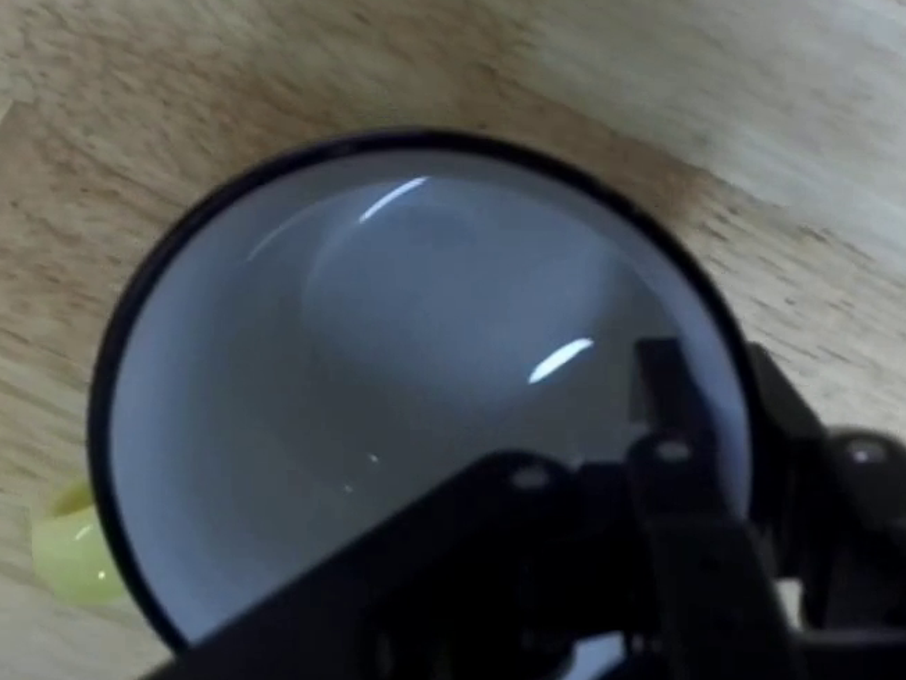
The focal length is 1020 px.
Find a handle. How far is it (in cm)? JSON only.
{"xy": [77, 554], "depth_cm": 23.9}
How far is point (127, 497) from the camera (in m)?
0.154
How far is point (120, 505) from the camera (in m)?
0.153
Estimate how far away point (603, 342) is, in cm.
22.0
